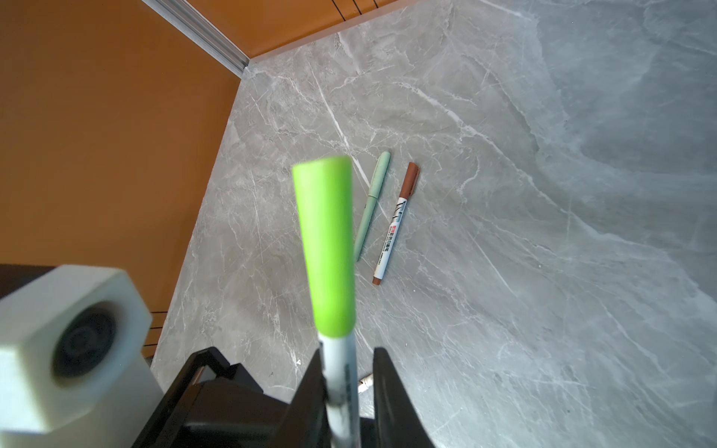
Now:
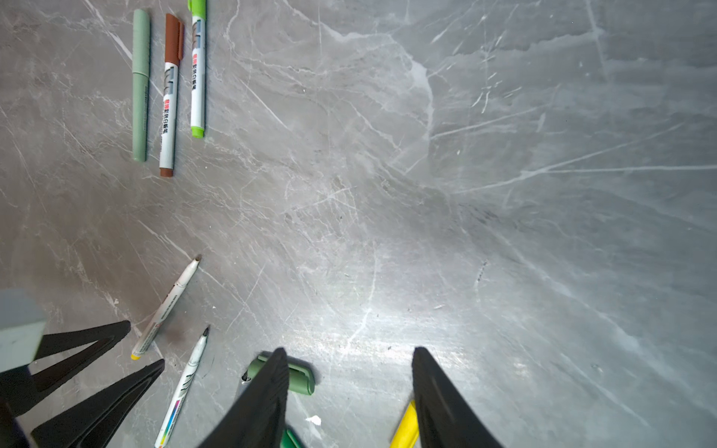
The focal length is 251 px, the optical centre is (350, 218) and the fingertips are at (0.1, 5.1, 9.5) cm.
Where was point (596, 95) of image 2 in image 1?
out of view
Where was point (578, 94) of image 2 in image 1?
out of view
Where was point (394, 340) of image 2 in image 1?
out of view
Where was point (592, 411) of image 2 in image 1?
out of view
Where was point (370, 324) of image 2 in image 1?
out of view
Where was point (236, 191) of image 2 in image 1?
[442, 326]
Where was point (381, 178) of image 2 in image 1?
[633, 395]
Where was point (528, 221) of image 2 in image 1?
out of view
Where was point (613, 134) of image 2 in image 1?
out of view
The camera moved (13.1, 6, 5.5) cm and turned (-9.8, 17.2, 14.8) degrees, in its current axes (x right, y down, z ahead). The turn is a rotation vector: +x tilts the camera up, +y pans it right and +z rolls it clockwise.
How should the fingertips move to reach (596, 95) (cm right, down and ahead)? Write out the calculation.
Same point in image 1: out of view, so can't triangulate
Depth ~ 14.7 cm
Right of the camera ~ 14.5 cm
Down from the camera ~ -6.7 cm
From the fingertips = (right, down, depth) - fingertips = (14.5, -6.7, 14.7) - (0.1, 5.1, 9.5) = (14.4, -11.8, 5.2) cm
Is that point where the fingertips would close? no
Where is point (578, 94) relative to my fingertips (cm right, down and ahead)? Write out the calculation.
Same point in image 1: out of view, so can't triangulate
Depth ~ 15.0 cm
Right of the camera ~ 13.7 cm
Down from the camera ~ -6.9 cm
From the fingertips = (right, down, depth) - fingertips = (13.7, -6.9, 15.0) - (0.1, 5.1, 9.5) = (13.6, -12.0, 5.5) cm
Is that point where the fingertips would close? no
